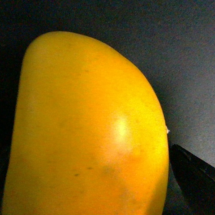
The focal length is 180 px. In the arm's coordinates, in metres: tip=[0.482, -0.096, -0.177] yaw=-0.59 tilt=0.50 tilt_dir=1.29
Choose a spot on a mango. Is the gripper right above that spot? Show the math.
Mango: at (86, 129)
Where the gripper would land: (95, 149)
Error right in the image ~ 0.000 m
Error up in the image ~ 0.018 m
Image right, in the arm's axes = (cos(yaw), sin(yaw)) = (cos(-0.59), sin(-0.59)) = (0.831, -0.556)
Image up, in the arm's axes = (-sin(yaw), cos(yaw)) = (0.556, 0.831)
Move = error right * image right + error up * image up = 0.000 * (0.831, -0.556) + 0.018 * (0.556, 0.831) = (0.010, 0.015) m
Goal = tip + move = (0.482, -0.096) + (0.010, 0.015) = (0.492, -0.081) m
Distance to move = sqrt(0.010**2 + 0.015**2) = 0.018 m
Lined up (within 0.02 m)? 0.018 < 0.02, so yes
